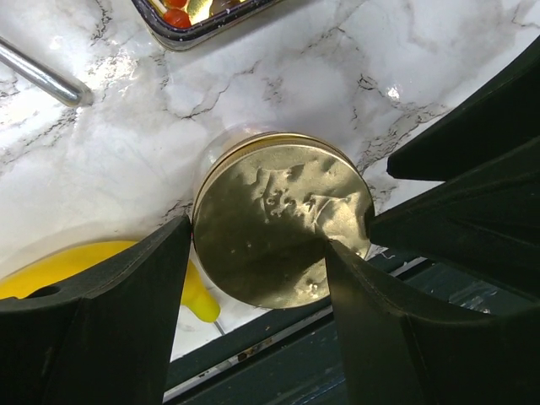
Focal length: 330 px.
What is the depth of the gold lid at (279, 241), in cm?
15.6
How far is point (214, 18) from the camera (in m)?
0.128
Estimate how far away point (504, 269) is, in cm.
12.3
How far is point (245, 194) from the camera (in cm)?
13.7
